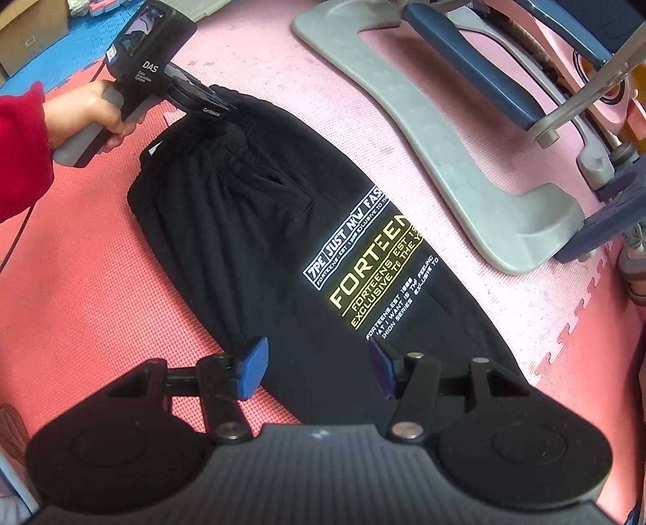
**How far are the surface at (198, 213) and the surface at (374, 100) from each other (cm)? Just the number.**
33.3

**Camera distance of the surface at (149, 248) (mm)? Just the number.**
326

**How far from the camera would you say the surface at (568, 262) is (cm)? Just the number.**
39.1

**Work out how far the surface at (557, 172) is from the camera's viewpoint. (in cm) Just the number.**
48.0

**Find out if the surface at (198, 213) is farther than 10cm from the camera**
Yes

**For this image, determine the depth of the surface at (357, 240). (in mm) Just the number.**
323

